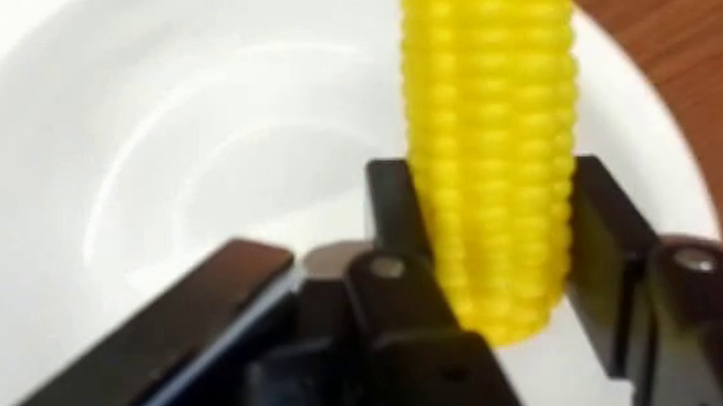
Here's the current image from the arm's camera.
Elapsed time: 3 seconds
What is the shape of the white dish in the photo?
The white dish is round.
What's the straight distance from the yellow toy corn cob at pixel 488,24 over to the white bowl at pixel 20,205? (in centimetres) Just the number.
17.0
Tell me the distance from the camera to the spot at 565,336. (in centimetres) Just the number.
28.3
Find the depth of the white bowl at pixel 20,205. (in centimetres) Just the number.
26.9
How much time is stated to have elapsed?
The stated elapsed time is 3 seconds.
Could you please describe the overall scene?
A gripper with dark jaws is positioned around a yellow corn cob that appears to be a toy. A round white dish lies beneath it and fills most of the view. A brown surface with a wood-like appearance is visible in the upper right corner.
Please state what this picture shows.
The picture shows a yellow toy corn cob between the dark jaws of a gripper, above a white dish.
